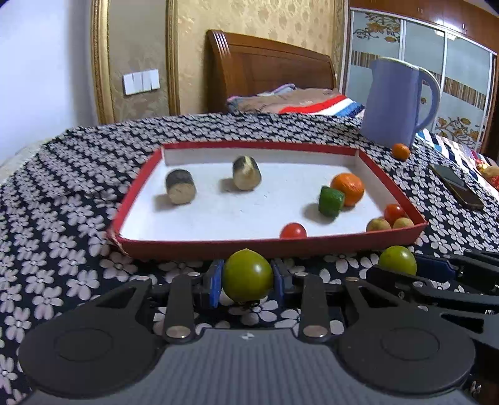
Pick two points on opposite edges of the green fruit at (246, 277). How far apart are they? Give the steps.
Actual size ≈ 3.3 cm
Edge pixels: (242, 249), (251, 302)
Size in pixels = √((251 − 242)² + (302 − 249)²) = 54 px
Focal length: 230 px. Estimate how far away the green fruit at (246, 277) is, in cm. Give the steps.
Distance = focal length × actual size ÷ size in pixels = 230 × 3.3 ÷ 54 = 14.1 cm
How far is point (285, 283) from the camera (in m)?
0.106
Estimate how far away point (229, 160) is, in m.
0.347
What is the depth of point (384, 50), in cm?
242.1
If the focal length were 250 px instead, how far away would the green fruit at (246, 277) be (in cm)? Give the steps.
Distance = focal length × actual size ÷ size in pixels = 250 × 3.3 ÷ 54 = 15.3 cm
